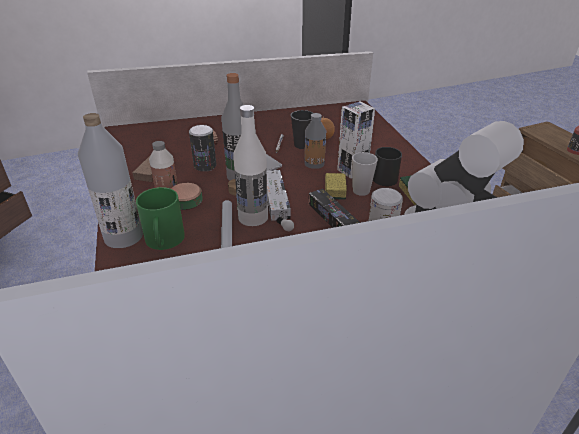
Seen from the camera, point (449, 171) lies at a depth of 39 inches.
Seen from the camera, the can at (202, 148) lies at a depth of 52 inches.
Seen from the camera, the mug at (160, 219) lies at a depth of 41 inches.
